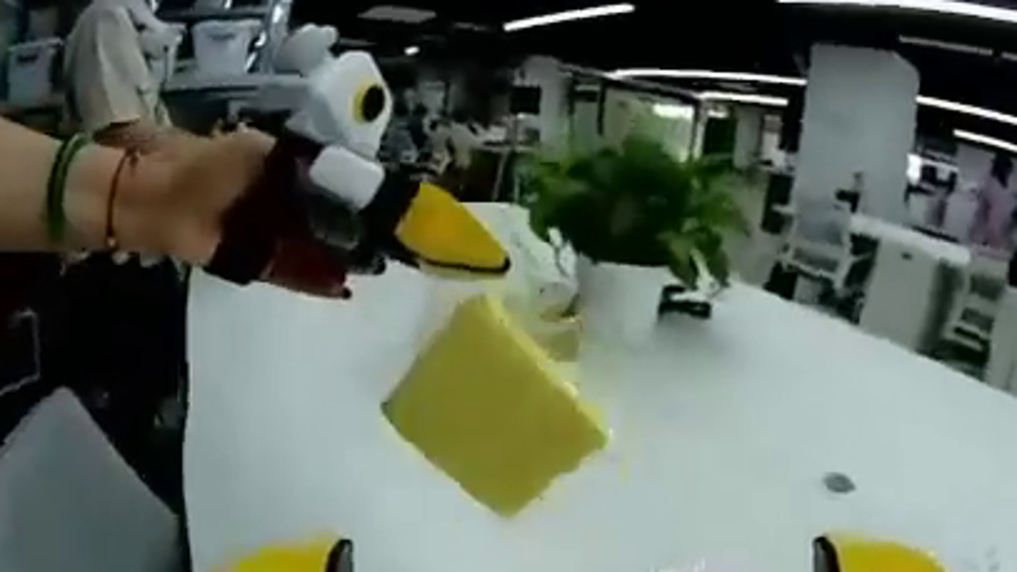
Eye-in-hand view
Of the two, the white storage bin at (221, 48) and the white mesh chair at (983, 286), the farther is the white mesh chair.
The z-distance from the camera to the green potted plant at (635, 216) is 74.1 cm.
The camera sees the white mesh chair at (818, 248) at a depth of 319.2 cm.
